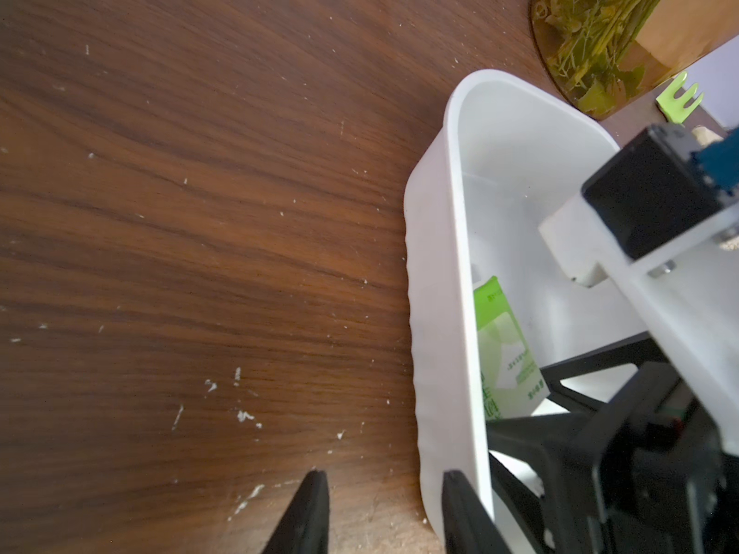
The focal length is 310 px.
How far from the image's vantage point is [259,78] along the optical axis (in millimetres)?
180

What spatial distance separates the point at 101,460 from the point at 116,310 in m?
0.05

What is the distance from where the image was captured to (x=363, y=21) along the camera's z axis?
223mm

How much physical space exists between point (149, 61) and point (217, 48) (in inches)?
1.28

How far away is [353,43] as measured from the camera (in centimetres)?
21.4

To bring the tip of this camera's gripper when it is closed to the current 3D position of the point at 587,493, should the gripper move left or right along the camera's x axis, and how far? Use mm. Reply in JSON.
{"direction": "right", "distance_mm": 60}

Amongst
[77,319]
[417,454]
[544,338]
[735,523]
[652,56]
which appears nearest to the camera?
[735,523]

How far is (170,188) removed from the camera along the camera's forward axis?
0.15 metres

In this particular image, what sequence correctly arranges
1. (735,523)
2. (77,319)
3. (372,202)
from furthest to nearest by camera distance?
1. (372,202)
2. (77,319)
3. (735,523)

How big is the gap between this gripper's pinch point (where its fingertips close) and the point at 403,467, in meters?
0.08

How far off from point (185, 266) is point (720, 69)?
777 millimetres

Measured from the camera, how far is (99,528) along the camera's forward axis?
0.368 feet

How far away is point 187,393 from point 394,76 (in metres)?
0.22

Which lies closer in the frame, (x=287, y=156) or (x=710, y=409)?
(x=710, y=409)

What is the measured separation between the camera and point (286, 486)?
137 mm

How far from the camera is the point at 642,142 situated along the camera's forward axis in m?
0.09

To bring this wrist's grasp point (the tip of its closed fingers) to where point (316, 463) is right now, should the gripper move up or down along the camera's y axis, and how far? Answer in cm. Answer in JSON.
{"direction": "down", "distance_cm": 2.6}

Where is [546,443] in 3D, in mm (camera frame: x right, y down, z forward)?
(63, 55, 102)

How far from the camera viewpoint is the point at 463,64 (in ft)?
0.85

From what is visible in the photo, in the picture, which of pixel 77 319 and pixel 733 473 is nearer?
pixel 733 473

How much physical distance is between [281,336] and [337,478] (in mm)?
70

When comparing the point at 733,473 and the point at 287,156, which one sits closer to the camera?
the point at 733,473

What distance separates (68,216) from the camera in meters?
0.13

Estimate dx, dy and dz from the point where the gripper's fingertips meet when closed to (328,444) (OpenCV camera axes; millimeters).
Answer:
(-27, 19, 58)

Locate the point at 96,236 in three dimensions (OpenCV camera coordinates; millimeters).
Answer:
(-108, -15, 134)

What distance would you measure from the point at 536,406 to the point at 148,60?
252 mm

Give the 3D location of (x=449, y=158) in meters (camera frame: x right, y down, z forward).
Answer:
(0.036, -0.048, 0.137)
